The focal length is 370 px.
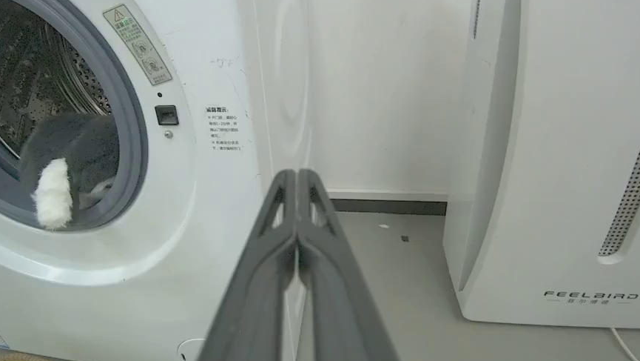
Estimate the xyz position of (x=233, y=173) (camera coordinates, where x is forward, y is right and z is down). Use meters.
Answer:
(0.378, -0.091, -0.007)

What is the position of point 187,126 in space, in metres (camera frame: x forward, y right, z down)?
(0.376, -0.141, -0.058)

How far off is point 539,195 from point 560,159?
6.0 centimetres

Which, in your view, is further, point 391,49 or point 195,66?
point 391,49

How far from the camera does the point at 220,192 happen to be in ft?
1.29

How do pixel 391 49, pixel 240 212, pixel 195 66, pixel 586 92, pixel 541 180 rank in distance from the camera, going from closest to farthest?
1. pixel 195 66
2. pixel 240 212
3. pixel 586 92
4. pixel 541 180
5. pixel 391 49

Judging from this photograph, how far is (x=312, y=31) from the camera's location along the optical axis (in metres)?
0.79

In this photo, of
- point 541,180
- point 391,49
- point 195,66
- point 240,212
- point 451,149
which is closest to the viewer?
point 195,66

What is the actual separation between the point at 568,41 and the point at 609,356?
539 millimetres

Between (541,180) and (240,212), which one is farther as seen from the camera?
(541,180)

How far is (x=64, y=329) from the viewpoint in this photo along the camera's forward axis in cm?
57.4

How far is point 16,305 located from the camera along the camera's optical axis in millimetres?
556

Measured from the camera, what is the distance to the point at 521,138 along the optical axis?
1.613 feet

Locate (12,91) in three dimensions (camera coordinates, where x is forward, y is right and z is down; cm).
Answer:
(50.1, -46.6, -13.4)

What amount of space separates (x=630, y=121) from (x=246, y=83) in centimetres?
47.0

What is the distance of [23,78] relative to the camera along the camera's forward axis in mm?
497

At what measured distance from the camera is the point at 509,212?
0.56 m

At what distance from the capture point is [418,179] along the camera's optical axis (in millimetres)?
947

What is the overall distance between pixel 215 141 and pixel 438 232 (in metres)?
0.72

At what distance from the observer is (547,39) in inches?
16.88

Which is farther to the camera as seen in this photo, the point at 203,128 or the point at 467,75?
the point at 467,75

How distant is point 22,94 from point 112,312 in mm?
358

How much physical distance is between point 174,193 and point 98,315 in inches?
10.93
